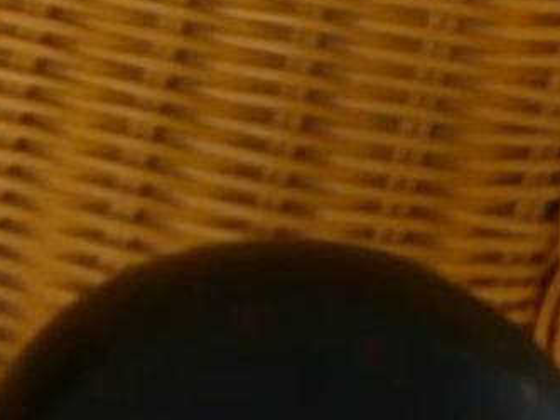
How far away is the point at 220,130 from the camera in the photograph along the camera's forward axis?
0.626ft

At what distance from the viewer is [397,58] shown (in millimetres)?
188

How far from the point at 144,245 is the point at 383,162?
0.048 m

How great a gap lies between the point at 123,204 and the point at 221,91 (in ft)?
0.092

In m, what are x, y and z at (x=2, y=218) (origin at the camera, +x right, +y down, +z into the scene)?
(-0.052, 0.002, 0.193)

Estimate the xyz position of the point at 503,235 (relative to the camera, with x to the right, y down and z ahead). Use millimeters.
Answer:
(42, 5, 194)

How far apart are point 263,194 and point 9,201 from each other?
0.158 feet

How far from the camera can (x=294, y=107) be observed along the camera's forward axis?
19.0cm

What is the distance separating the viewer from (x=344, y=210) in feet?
0.629

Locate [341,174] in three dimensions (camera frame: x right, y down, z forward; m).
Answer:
(0.011, -0.007, 0.191)

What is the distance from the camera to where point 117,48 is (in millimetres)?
189

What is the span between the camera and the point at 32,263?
0.636 ft

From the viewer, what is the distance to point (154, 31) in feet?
0.618

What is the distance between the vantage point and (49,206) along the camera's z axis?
19.3 cm

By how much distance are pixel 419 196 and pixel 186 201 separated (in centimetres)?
4.3

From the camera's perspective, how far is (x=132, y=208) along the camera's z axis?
19.2 cm

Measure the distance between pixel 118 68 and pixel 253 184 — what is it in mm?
33

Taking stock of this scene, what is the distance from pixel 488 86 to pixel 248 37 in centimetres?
4.5
